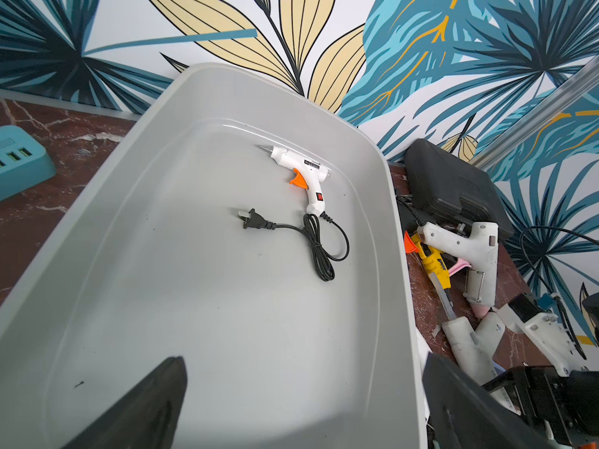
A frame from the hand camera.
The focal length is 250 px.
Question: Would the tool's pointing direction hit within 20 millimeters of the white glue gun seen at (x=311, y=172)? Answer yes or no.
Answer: No

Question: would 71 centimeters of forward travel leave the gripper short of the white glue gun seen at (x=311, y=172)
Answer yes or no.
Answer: No

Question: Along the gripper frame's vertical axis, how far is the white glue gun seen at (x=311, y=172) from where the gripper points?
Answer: 32 millimeters down

